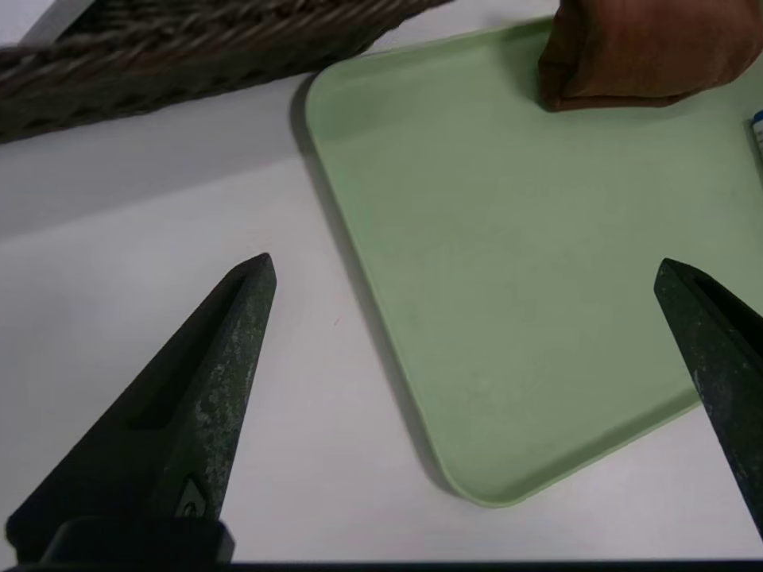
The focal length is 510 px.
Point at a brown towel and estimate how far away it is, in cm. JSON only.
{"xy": [637, 52], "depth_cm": 29.1}
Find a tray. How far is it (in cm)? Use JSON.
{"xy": [521, 207], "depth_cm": 32.0}
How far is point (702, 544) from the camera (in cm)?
30.7
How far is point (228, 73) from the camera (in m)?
0.257
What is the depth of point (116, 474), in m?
0.067
